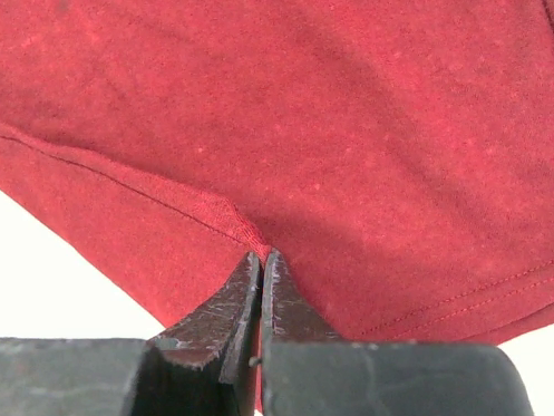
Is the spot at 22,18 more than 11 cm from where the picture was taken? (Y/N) Y
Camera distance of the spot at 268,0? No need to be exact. 20 cm
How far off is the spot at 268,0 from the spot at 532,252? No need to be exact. 16 cm
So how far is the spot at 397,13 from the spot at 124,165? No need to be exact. 14 cm
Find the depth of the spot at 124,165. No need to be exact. 21 cm
